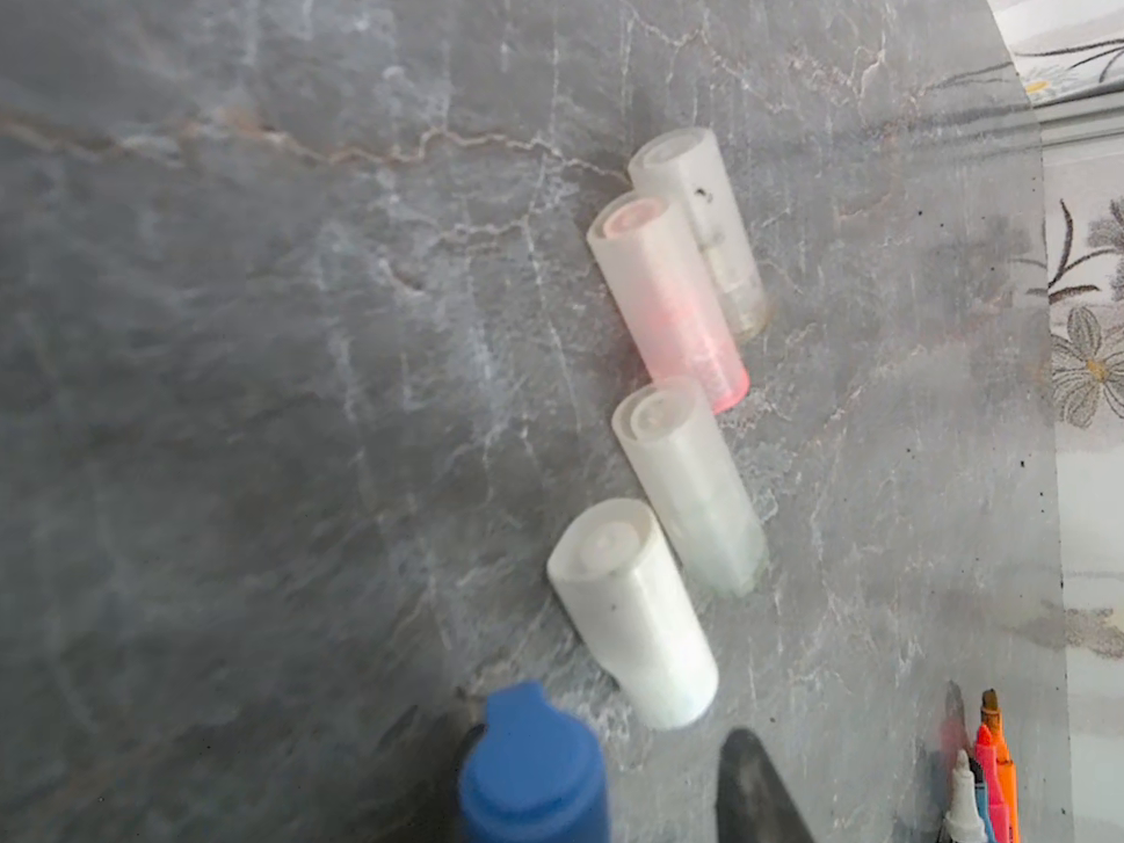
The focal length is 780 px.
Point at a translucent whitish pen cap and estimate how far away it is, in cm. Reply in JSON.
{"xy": [615, 573], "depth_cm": 10.3}
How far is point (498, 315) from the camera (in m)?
0.10
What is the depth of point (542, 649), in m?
0.11
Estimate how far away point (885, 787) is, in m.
0.23
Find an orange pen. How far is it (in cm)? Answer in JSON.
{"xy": [993, 718], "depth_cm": 32.0}
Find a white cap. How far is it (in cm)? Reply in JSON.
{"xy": [637, 234], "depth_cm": 11.7}
